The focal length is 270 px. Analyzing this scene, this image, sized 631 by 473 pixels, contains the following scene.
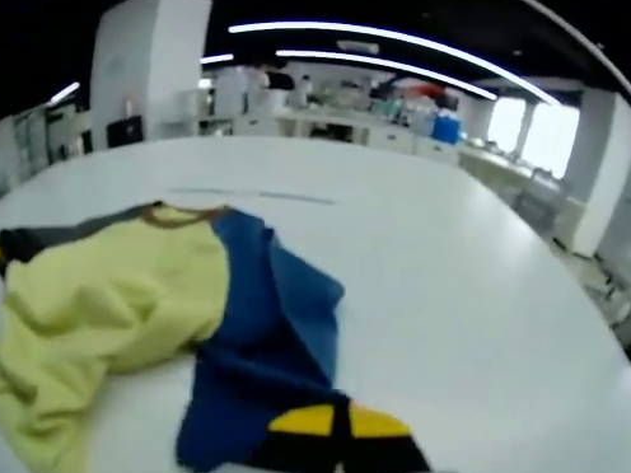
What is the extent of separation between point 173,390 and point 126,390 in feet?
0.115

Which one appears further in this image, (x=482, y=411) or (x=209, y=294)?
(x=209, y=294)

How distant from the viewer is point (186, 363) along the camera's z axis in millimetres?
143

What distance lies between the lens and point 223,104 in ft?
7.104

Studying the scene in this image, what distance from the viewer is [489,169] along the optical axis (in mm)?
2279

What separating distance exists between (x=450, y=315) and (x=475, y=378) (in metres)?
0.064

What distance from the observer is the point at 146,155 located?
720 mm

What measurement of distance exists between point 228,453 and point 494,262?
334 millimetres

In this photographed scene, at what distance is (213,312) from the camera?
17.0 cm

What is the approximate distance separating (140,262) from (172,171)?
1.249 ft

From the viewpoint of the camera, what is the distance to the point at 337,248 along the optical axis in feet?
0.918

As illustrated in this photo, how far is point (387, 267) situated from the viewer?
0.255 m

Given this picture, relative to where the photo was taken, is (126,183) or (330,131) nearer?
(126,183)

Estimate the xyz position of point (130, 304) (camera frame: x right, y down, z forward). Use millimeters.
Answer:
(-142, 45, 165)

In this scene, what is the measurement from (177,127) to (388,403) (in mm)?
3225

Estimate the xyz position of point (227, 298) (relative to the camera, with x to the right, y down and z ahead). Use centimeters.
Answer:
(-6.7, 4.4, 18.9)

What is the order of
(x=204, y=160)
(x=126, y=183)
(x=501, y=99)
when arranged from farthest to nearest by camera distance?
(x=501, y=99) > (x=204, y=160) > (x=126, y=183)

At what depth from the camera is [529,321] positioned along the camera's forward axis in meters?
0.192

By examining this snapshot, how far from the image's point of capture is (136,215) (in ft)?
1.068

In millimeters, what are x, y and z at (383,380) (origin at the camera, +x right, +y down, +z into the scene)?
(42, 89, 145)

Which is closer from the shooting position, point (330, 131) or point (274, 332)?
point (274, 332)

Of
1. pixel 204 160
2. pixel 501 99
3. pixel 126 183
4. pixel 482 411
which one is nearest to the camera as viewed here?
pixel 482 411

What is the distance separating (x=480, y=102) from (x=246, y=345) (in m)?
6.772
